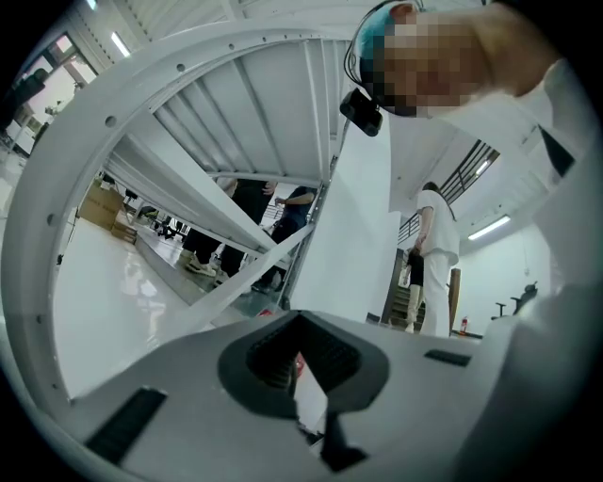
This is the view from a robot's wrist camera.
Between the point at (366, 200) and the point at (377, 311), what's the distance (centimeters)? ~227.4cm
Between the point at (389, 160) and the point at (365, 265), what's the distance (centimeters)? ~44.7cm
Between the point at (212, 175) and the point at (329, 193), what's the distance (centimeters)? ~87.1cm
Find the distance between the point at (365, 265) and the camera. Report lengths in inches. 14.9in, roughly.
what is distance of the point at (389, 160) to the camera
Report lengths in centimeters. It's 47.8cm away.
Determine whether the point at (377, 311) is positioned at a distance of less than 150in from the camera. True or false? True
